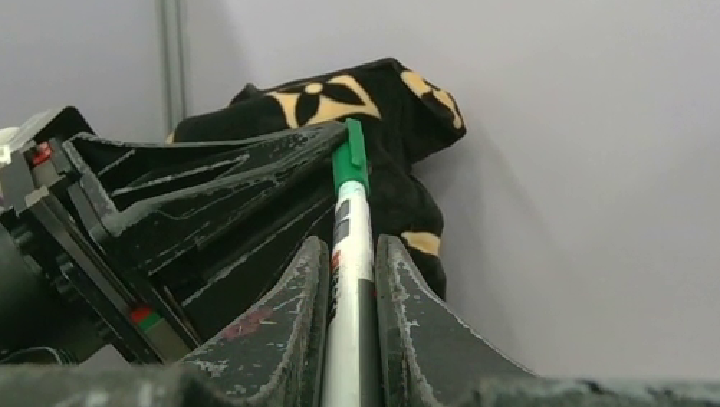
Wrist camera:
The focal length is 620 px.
Point (503, 403) is at a depth of 3.7 centimetres.
In camera coordinates, point (476, 312) has a depth of 78.7 centimetres.
The camera sees point (75, 114) at a depth of 29.1 centimetres.
Point (532, 19) appears at a camera distance of 69.7 centimetres.
